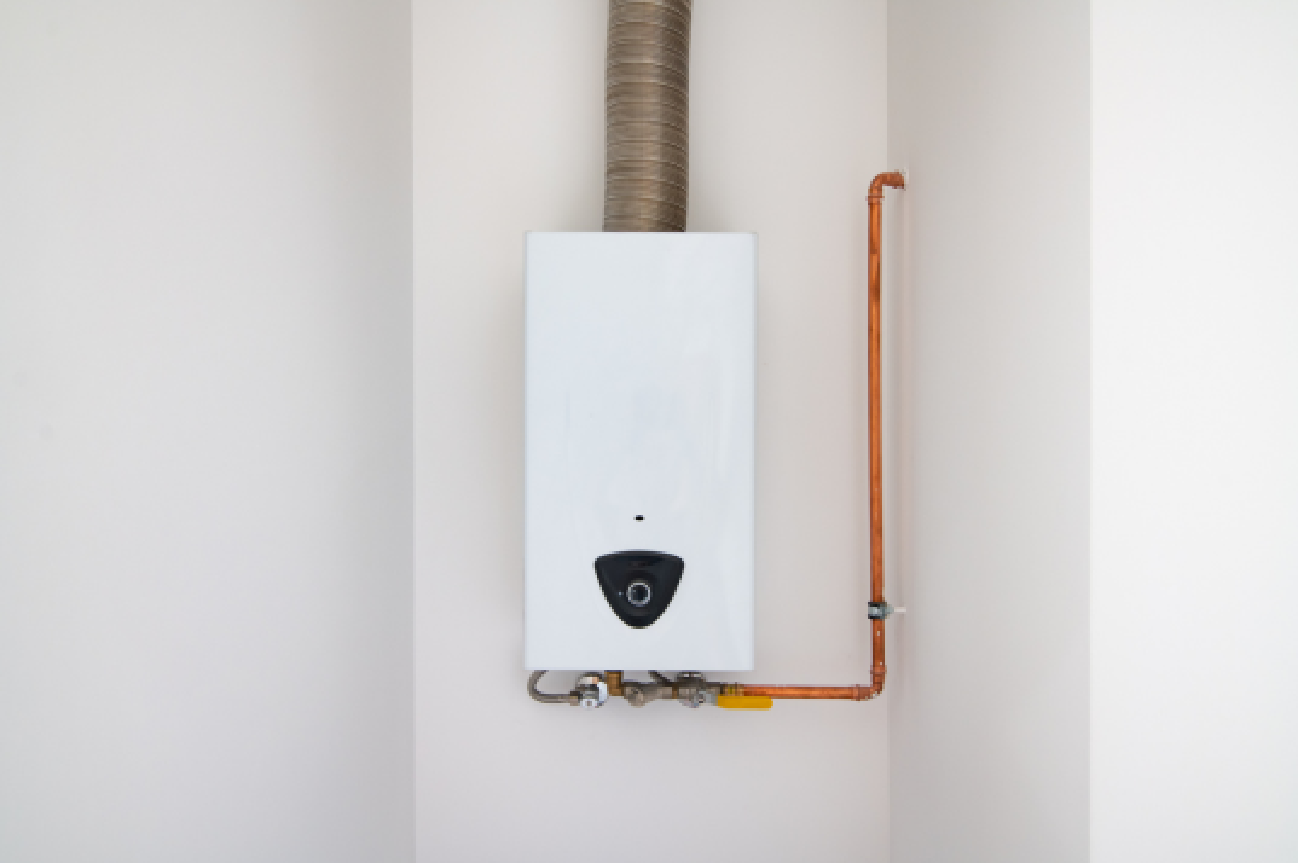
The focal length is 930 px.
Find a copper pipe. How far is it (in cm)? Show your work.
Pixel: (873, 477)
Edge pixels: (839, 694), (893, 172)
Span in pixels = sqrt((893 - 839)^2 + (694 - 172)^2) = 525 px
Real span ≈ 78.0 cm
Depth = focal length * real span / span in pixels = 930 * 78.0 / 525 = 138.2 cm
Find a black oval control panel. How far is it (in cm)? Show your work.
Pixel: (639, 583)
Edge pixels: (600, 583), (678, 583)
Span in pixels = 678 - 600 = 78 px
Real span ≈ 10.1 cm
Depth = focal length * real span / span in pixels = 930 * 10.1 / 78 = 120.4 cm
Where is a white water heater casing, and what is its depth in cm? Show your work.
Pixel: (641, 450)
Edge pixels: (636, 668), (641, 233)
Span in pixels = sqrt((641 - 636)^2 + (668 - 233)^2) = 435 px
Real span ≈ 56.7 cm
Depth = focal length * real span / span in pixels = 930 * 56.7 / 435 = 121.2 cm
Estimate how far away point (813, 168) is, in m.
1.453
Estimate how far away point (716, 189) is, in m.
1.464
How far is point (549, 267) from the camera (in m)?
1.198
